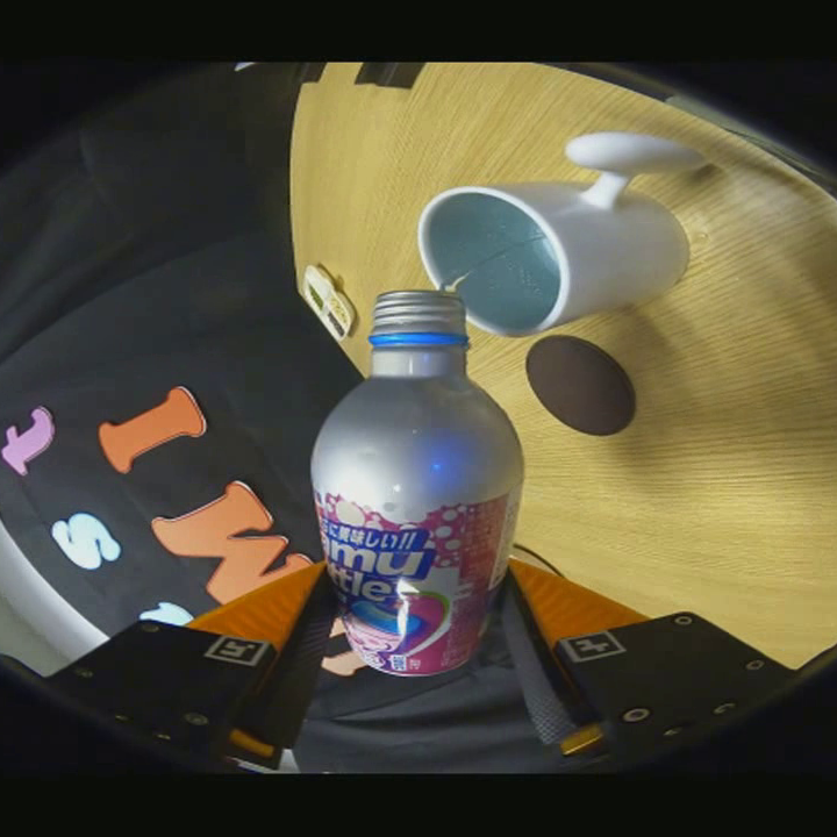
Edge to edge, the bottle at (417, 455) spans six centimetres.
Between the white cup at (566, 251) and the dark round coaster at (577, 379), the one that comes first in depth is the white cup.
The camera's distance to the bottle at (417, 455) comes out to nine centimetres.
